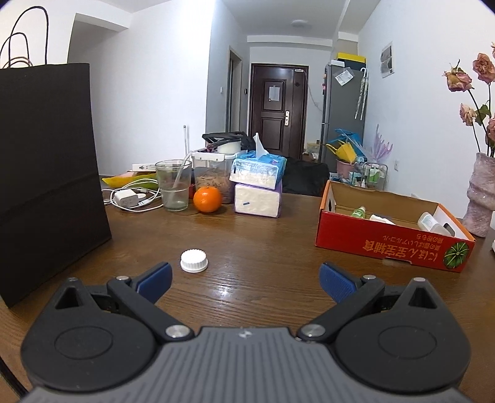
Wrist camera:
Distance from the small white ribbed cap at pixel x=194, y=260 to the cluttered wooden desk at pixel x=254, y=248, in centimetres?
11.5 cm
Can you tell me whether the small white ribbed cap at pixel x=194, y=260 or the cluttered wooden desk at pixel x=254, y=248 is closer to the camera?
the small white ribbed cap
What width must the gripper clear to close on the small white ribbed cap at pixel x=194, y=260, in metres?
0.042 m
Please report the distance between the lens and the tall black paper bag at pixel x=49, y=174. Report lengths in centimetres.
25.1 cm
